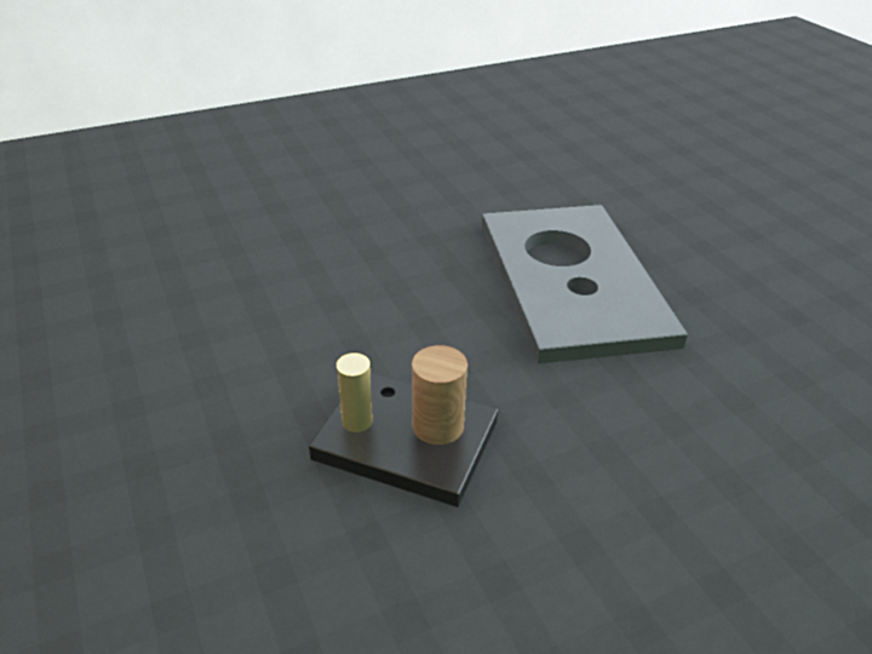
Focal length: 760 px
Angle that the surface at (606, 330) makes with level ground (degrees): 0
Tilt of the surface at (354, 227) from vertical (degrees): 90
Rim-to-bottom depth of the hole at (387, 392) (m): 0.004
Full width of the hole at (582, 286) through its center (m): 0.019
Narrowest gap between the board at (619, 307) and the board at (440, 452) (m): 0.051
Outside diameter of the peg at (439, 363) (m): 0.025
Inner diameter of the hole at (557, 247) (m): 0.042
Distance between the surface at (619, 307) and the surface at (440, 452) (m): 0.152
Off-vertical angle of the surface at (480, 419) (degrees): 90
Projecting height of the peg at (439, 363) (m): 0.040
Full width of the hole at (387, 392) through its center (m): 0.008
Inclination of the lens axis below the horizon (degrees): 39
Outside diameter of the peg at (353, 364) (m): 0.015
